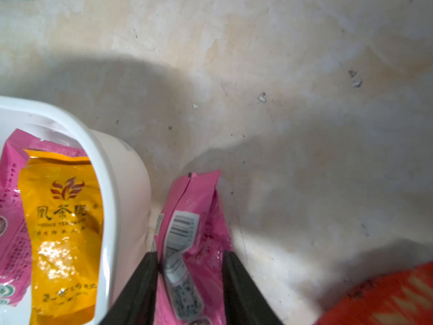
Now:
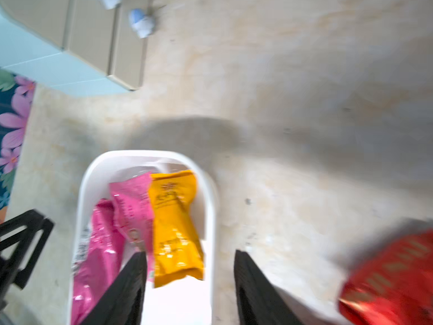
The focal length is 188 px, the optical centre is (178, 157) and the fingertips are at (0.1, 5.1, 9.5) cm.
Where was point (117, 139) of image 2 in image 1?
[2, 83]
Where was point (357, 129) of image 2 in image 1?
[362, 105]
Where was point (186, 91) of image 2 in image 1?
[116, 12]
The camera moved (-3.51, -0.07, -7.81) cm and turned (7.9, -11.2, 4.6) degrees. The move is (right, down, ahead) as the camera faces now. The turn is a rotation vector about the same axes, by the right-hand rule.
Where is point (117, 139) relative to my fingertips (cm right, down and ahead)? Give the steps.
Match in image 1: (2, 83)
Lens distortion: small
Without the rotation = (2, 83) rotated by (-7.9, 11.2, -4.6) degrees = (62, 130)
Disparity in x = 62 - 117 = -55 px
Pixels from centre = 62 - 178 = -116 px
Depth = (focal length * move right - pixels from centre * move ahead) / disparity = (188 * (-3.51) - (-116) * (-7.81)) / (-55) = (-659.88 - 905.96) / (-55) = -1565.84 / (-55) = 28.5 cm
Right of the camera: about -9.2 cm
Down from the camera: about -2.5 cm
From the fingertips = (right, down, depth) - fingertips = (-9.2, -2.5, 28.5) - (0.1, 5.1, 9.5) = (-9.3, -7.6, 19.0) cm
Between the fingers? no
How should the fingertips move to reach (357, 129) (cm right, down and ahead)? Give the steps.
Match in image 1: (362, 105)
Lens distortion: small
Without the rotation = (362, 105) rotated by (-7.9, 11.2, -4.6) degrees = (436, 104)
Disparity in x = 436 - 357 = 79 px
Pixels from centre = 436 - 178 = 258 px
Depth = (focal length * move right - pixels from centre * move ahead) / disparity = (188 * (-3.51) - 258 * (-7.81)) / 79 = (-659.88 - (-2014.98)) / 79 = 1355.1 / 79 = 17.2 cm
Right of the camera: about 16.3 cm
Down from the camera: about -2.4 cm
From the fingertips = (right, down, depth) - fingertips = (16.3, -2.4, 17.2) - (0.1, 5.1, 9.5) = (16.2, -7.5, 7.7) cm
Between the fingers? no
